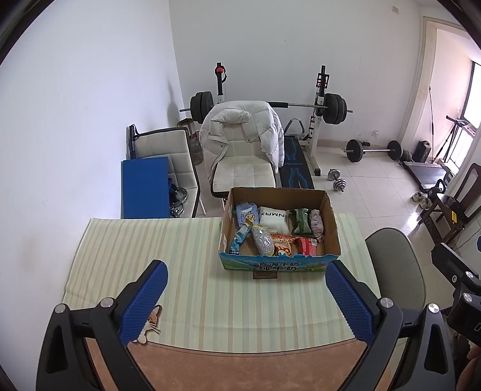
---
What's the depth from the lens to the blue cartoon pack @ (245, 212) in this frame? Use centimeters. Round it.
About 67 centimeters.

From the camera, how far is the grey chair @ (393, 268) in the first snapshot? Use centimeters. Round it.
About 45 centimeters.

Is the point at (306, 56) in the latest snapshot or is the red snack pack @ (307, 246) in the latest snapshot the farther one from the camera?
The point at (306, 56) in the latest snapshot.

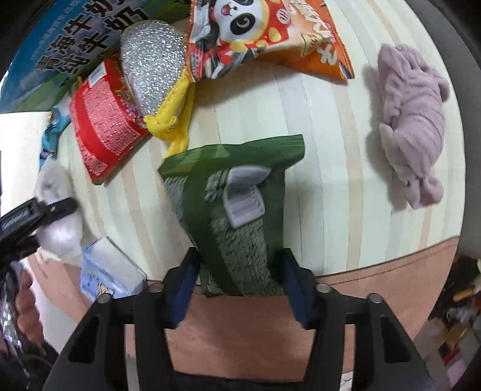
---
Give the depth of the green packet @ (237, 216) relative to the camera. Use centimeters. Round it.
About 9 centimeters.

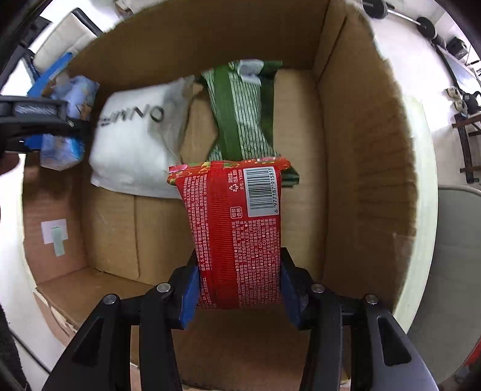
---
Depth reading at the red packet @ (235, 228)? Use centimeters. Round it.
About 9 centimeters.

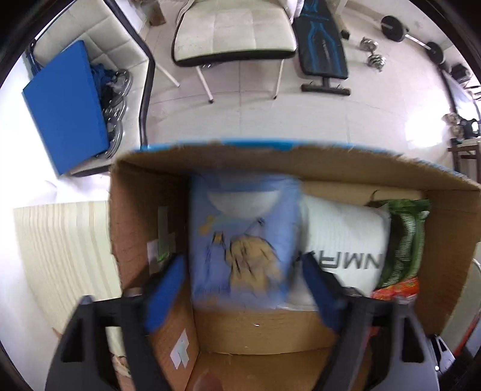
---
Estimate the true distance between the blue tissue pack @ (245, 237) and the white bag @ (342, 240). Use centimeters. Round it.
About 7 centimeters.

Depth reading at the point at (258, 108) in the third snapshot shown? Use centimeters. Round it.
About 12 centimeters.

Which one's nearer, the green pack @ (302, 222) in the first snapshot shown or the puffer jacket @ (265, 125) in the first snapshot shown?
The green pack.

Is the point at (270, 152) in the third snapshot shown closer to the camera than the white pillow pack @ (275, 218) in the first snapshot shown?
Yes.

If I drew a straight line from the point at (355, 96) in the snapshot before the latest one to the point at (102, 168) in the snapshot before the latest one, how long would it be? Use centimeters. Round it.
About 21 centimeters.

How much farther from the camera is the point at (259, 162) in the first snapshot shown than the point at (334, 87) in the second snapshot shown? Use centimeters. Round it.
133 centimeters.

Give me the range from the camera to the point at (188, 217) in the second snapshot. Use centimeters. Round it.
About 9 centimeters.

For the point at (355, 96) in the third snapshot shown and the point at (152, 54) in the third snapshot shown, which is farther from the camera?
The point at (152, 54) in the third snapshot shown.

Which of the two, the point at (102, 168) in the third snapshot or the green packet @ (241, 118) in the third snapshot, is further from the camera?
The point at (102, 168) in the third snapshot.

